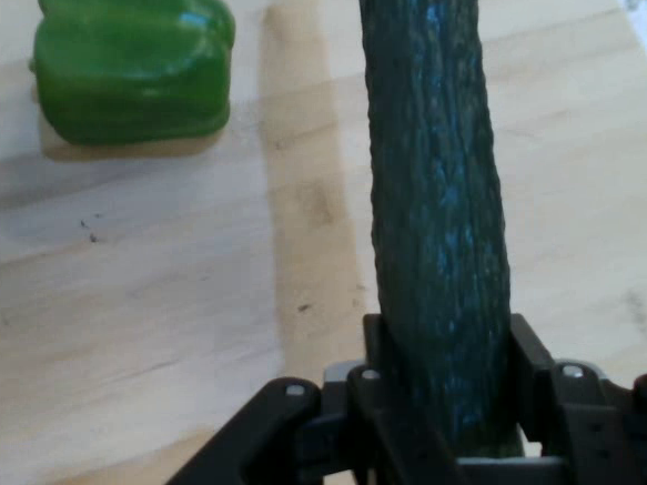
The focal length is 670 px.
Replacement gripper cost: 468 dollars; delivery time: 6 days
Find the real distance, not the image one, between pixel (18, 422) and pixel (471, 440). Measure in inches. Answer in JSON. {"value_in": 7.9}
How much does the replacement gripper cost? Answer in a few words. 468 dollars
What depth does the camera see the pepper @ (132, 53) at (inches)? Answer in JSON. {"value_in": 10.3}
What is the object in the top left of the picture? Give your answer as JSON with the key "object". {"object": "green bell pepper"}
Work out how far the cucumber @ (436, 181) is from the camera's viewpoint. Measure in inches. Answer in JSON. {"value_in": 6.3}
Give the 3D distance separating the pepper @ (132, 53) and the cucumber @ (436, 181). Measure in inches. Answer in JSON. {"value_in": 6.1}
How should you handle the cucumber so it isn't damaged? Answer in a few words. Grip firmly but gently, without squeezing.
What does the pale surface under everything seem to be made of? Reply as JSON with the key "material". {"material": "wood"}
